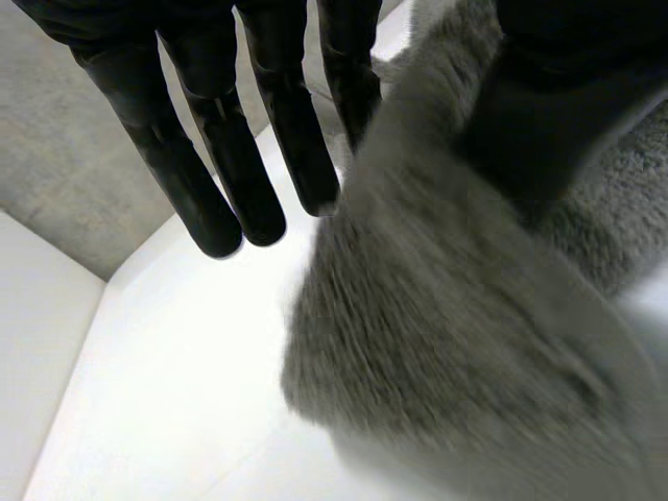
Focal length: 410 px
**Question:** What's the distance to pixel (x=78, y=338) from the camera position (millimeters)? Answer in JSON.
**Answer:** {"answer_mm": 507}

**Question:** Which of pixel (x=6, y=168) and pixel (x=25, y=469) is at the greater distance from the camera? Answer in JSON.
**Answer:** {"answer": "pixel (x=6, y=168)"}

**Question:** Estimate the distance between the camera and pixel (x=74, y=257). (in millimeters) Answer in JSON.
**Answer:** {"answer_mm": 635}

**Question:** Of pixel (x=283, y=478) and pixel (x=47, y=391), which has the smaller depth? Answer in JSON.
**Answer:** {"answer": "pixel (x=283, y=478)"}

**Question:** depth of pixel (x=50, y=307)
(in millimeters) Answer in JSON.
**Answer:** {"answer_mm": 512}

